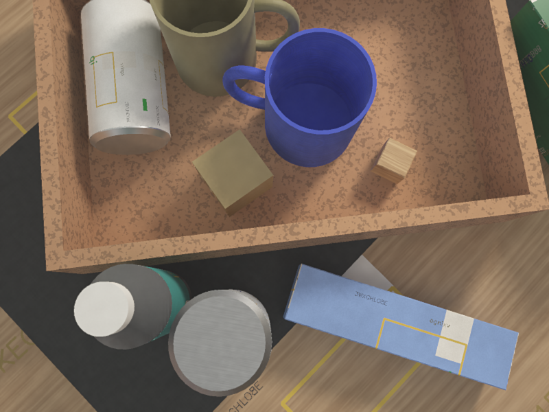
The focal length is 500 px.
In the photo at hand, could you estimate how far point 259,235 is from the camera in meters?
0.38

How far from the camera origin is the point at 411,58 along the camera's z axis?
0.48 m

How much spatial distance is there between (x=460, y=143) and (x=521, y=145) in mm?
78

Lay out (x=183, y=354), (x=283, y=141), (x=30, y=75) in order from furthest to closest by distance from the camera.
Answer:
(x=30, y=75) > (x=283, y=141) > (x=183, y=354)

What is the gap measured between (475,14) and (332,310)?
11.10 inches

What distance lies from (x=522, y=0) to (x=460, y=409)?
0.39 m

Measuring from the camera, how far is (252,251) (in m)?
0.43

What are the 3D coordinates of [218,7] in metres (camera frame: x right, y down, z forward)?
(-0.050, -0.178, 0.452)

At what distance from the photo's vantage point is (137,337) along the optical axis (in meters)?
0.32

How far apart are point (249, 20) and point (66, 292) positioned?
0.28m

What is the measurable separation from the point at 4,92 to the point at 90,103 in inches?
4.84

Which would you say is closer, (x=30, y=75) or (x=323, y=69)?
(x=323, y=69)

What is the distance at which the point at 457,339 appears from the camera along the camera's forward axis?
40.4cm

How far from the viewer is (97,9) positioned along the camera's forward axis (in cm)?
41.1

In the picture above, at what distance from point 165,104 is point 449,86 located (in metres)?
0.26

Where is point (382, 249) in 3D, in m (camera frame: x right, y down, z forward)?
(0.097, 0.039, 0.453)

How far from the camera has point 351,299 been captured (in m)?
0.41

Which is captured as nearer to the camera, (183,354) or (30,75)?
(183,354)

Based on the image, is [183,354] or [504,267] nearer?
[183,354]

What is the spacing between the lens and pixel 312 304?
0.41m

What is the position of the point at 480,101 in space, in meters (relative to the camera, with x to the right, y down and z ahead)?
(0.183, -0.093, 0.448)

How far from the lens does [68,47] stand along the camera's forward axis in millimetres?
438

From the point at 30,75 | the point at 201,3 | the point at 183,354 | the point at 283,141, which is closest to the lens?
the point at 183,354
